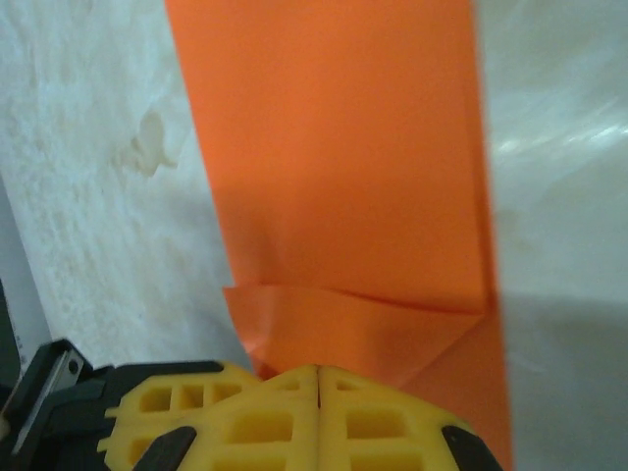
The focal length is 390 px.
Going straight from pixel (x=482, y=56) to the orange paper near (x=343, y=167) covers 0.040 meters.
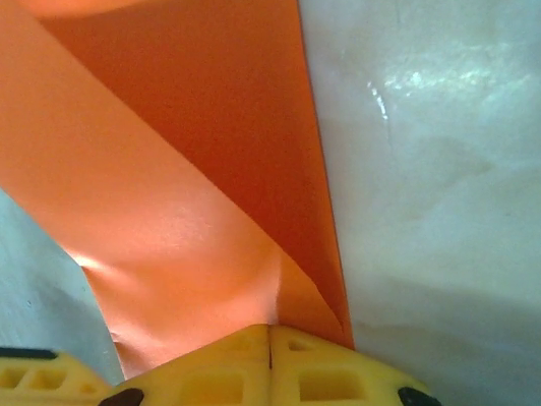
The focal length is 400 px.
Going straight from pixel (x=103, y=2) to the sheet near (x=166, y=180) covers 0.040 meters.
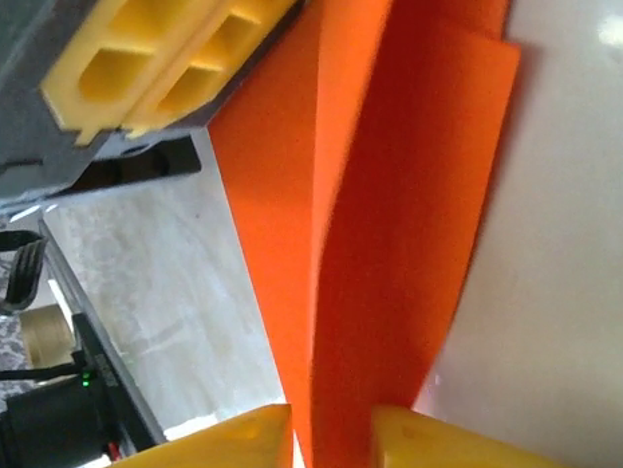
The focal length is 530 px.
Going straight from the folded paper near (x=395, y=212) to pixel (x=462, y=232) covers 0.011 meters.
